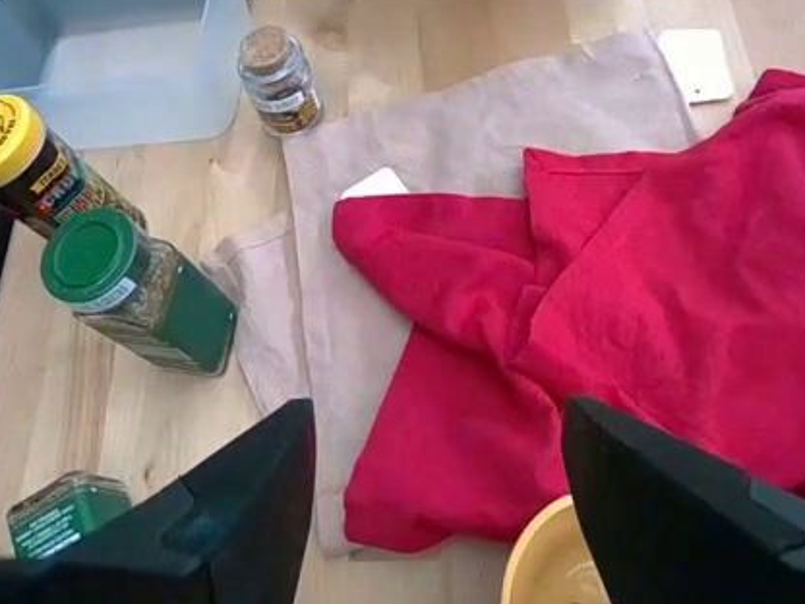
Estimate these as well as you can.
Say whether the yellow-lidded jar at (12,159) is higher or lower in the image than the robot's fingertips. higher
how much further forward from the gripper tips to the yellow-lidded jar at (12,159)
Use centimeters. 21.0
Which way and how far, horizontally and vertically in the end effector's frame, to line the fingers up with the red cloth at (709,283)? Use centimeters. 14.5 to the right and 3.1 down
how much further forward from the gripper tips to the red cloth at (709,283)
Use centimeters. 18.8
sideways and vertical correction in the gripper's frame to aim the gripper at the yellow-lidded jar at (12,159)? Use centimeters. 18.5 to the left and 2.4 up
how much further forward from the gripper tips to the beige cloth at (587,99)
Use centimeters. 29.0
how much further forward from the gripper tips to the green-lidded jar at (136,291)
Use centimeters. 15.9
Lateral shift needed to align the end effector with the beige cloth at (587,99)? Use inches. 4.3 to the right
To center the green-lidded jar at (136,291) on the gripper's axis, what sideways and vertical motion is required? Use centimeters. 11.4 to the left and 2.6 down
